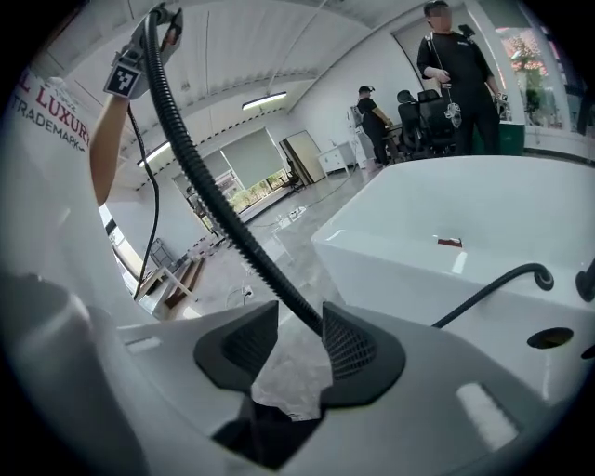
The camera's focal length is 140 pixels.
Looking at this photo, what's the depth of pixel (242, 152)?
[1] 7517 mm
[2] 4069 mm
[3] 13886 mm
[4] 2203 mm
[2] 4069 mm

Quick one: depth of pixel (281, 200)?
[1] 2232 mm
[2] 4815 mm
[2] 4815 mm

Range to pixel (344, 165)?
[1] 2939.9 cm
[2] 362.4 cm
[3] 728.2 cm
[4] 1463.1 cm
[2] 362.4 cm

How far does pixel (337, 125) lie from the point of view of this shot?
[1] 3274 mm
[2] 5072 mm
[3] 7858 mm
[1] 3274 mm

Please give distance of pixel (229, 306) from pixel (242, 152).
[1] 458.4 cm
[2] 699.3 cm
[1] 458.4 cm

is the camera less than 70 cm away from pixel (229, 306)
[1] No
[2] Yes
[1] No

